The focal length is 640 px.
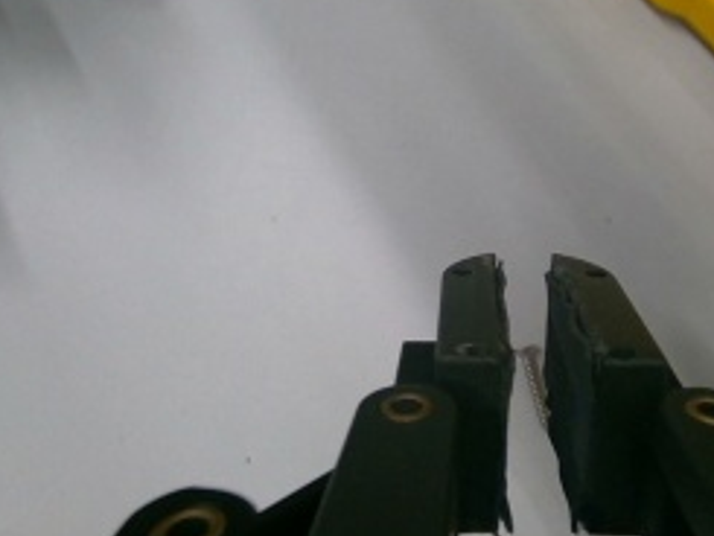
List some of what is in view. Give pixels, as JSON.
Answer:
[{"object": "small screw", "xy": [531, 380]}]

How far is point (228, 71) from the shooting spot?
23.1 cm

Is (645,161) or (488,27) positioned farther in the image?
(488,27)

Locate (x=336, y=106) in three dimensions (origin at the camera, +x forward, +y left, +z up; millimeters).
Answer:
(218, 6, 55)

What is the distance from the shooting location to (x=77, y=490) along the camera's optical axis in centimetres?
19.5

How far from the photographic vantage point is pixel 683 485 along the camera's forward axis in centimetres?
5.7

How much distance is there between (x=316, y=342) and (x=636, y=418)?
0.131 m

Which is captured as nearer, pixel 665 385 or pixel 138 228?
pixel 665 385

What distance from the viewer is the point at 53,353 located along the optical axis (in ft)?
0.690

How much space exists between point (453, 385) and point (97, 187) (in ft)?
0.607

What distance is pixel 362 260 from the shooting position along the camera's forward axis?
0.198 meters

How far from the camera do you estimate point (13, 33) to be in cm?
25.6

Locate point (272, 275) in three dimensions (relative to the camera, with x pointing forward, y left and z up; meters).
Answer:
(0.203, 0.025, -0.002)

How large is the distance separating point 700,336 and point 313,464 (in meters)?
0.116

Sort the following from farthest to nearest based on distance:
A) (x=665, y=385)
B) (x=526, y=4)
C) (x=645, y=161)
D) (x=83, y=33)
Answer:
(x=83, y=33), (x=526, y=4), (x=645, y=161), (x=665, y=385)

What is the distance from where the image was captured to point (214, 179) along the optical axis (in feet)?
0.717

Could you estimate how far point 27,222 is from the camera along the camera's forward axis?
0.228 meters

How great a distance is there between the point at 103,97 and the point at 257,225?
3.12 inches
